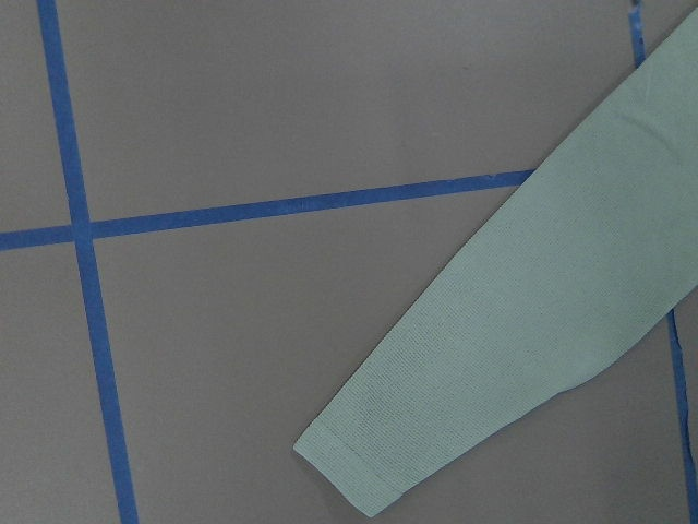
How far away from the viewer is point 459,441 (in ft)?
1.117

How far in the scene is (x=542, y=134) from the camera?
36.1 centimetres

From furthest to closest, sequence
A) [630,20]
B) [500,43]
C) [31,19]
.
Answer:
[630,20], [500,43], [31,19]

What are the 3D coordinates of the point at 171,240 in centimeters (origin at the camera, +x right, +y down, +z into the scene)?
(-10.7, -1.5, 30.7)

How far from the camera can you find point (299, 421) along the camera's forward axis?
1.061 feet

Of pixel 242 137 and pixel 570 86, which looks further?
pixel 570 86

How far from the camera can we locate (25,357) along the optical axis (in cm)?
29.0

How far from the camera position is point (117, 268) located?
0.300m

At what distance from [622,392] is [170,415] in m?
0.317

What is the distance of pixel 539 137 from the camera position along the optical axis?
0.360 metres

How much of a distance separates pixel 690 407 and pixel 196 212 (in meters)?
0.391

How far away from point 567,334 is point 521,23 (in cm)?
22.2

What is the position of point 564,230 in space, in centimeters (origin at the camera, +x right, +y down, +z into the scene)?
(15.3, -2.4, 36.1)

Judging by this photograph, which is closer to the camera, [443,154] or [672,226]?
[443,154]

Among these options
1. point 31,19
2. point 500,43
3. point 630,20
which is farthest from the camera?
point 630,20

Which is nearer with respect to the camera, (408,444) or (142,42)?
(142,42)

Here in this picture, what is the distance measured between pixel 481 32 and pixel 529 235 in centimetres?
14.4

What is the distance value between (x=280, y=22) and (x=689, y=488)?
17.81 inches

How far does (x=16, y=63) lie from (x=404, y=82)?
0.232 m

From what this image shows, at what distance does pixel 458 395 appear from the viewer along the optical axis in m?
0.342

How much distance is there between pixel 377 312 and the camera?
33.5 centimetres

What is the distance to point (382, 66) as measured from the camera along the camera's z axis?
33.5 cm

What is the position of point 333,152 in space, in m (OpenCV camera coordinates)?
(-0.011, -0.073, 0.328)
